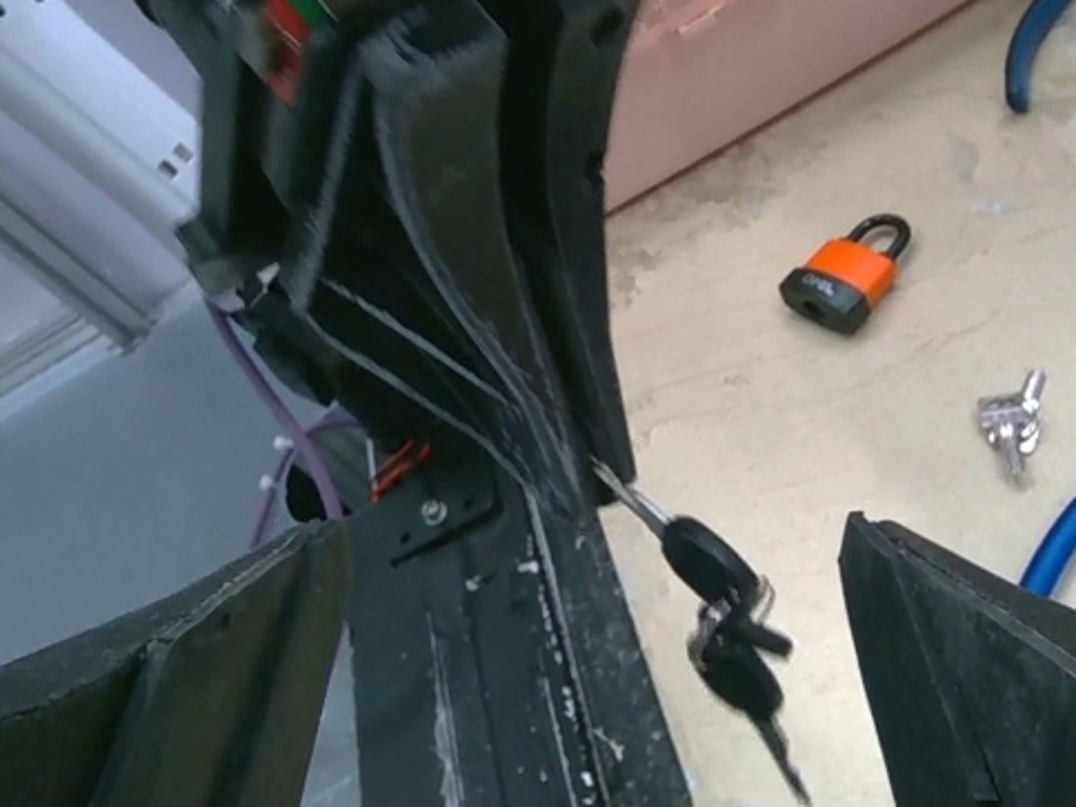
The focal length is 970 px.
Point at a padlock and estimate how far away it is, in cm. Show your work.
Location: (837, 285)
Edge pixels: (828, 245), (881, 299)
Span in pixels = √((881 - 828)² + (299 - 245)²) = 76 px
Physical span ≈ 4.0 cm
Distance = focal length × physical span / span in pixels = 970 × 4.0 / 76 = 51.1 cm
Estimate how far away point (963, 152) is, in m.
0.53
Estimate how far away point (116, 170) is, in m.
0.44
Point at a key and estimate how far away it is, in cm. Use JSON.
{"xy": [732, 668], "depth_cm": 20.9}
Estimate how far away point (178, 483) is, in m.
0.66
